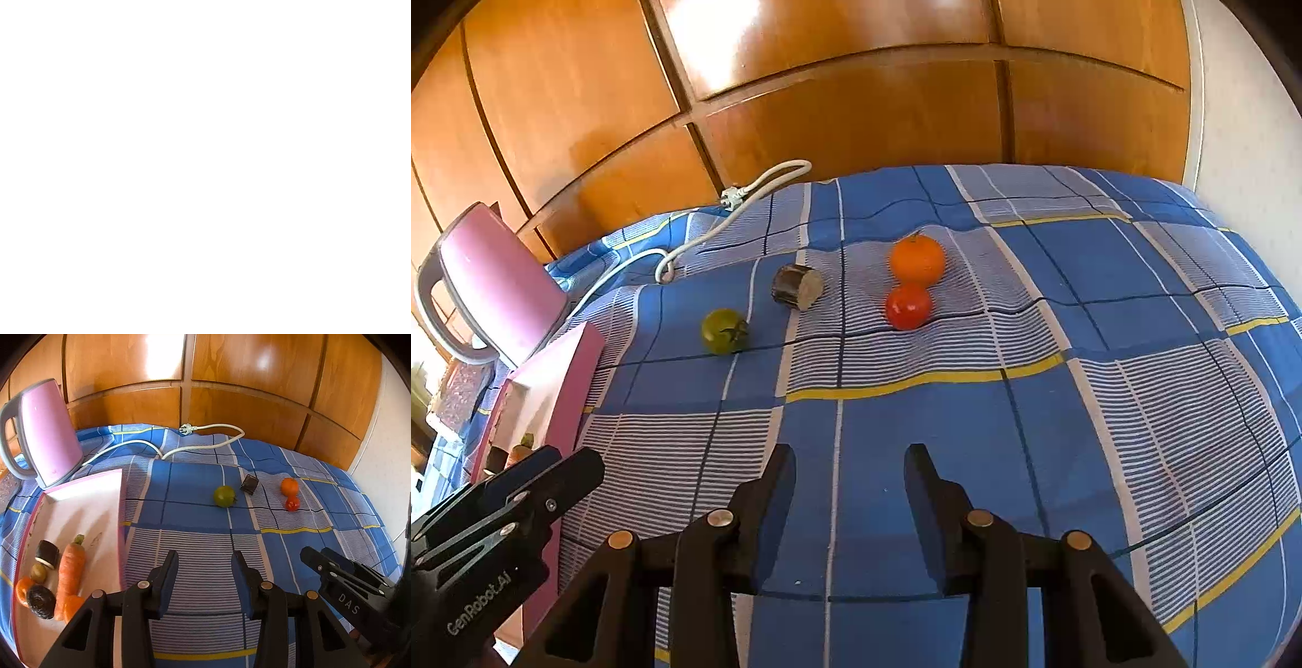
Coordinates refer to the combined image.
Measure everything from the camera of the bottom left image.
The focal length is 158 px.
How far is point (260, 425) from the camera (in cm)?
39.5
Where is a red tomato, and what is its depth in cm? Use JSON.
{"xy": [292, 503], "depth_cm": 24.1}
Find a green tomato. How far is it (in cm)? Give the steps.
Pixel: (224, 496)
Edges: (213, 496), (236, 496)
Span in the image = 236 − 213 = 23 px
Real span ≈ 3.4 cm
Depth = focal length × real span / span in the image = 158 × 3.4 / 23 = 23.4 cm
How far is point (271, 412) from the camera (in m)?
0.363
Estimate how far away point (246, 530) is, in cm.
21.6
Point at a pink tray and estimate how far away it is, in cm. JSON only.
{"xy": [84, 501], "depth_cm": 20.7}
